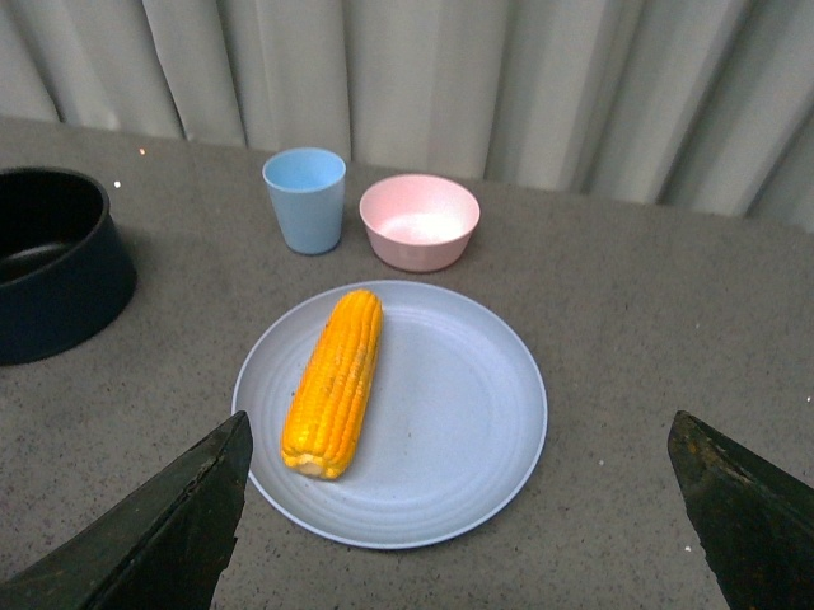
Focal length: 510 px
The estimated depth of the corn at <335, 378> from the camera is 0.347m.
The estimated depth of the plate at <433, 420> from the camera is 0.381m.
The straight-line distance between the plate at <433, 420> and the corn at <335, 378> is 0.085m.
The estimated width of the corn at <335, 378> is 0.048m.
